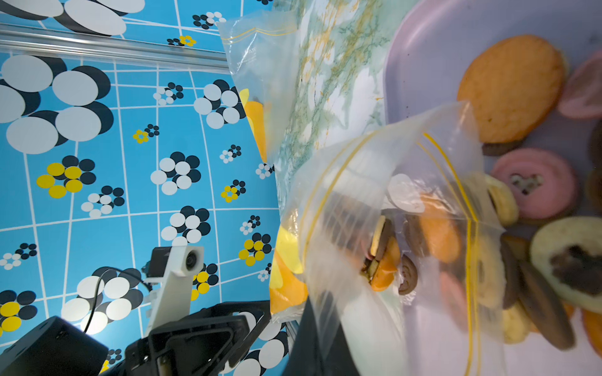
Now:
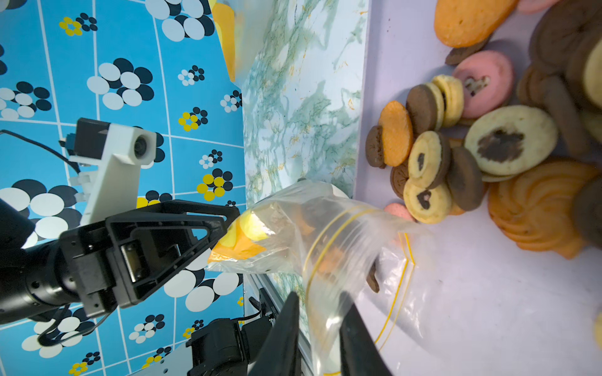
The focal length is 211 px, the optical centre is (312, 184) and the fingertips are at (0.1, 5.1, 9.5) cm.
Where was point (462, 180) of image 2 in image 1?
[539, 309]
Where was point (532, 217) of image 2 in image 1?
out of view
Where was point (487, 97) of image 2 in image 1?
[545, 199]
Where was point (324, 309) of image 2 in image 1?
out of view
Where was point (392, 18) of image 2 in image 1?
[409, 105]
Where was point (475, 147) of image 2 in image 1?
[547, 267]
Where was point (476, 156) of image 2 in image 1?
[552, 281]
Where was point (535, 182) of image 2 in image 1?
out of view
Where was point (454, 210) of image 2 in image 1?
[534, 329]
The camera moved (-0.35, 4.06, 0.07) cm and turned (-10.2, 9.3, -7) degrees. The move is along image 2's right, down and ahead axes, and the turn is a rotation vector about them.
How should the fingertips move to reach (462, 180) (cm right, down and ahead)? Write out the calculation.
Same point in image 1: (539, 309)
Lens distortion: small
With the camera's turn undone = (539, 309) rotated by (10.2, -9.3, 7) degrees = (451, 269)
Shift in y = 269 − 180 = 89 px
Pixels from centre = 269 − 184 = 85 px
Depth = (focal length × move down − pixels from centre × move ahead) / shift = (211 × 4.06 − 85 × 0.07) / 89 = (856.66 − 5.95) / 89 = 850.71 / 89 = 9.6 cm
Right of the camera = (x − centre x) × depth / focal length = (462 − 312) × 9.6 / 211 = 6.8 cm
Down from the camera = (y − centre y) × depth / focal length = (180 − 184) × 9.6 / 211 = -0.2 cm
From the fingertips = (right, down, depth) − fingertips = (6.8, -0.2, 9.6) − (0.1, 5.1, 9.5) = (6.7, -5.3, 0.1) cm
Is that point where the fingertips would close? no
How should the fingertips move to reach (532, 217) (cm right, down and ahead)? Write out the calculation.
Same point in image 1: out of view, so can't triangulate
Depth by eye ≈ 8.9 cm
Right of the camera = (x − centre x) × depth / focal length = (532 − 312) × 8.9 / 211 = 9.3 cm
Down from the camera = (y − centre y) × depth / focal length = (217 − 184) × 8.9 / 211 = 1.4 cm
From the fingertips = (right, down, depth) − fingertips = (9.3, 1.4, 8.9) − (0.1, 5.1, 9.5) = (9.2, -3.7, -0.6) cm
Is that point where the fingertips would close? no
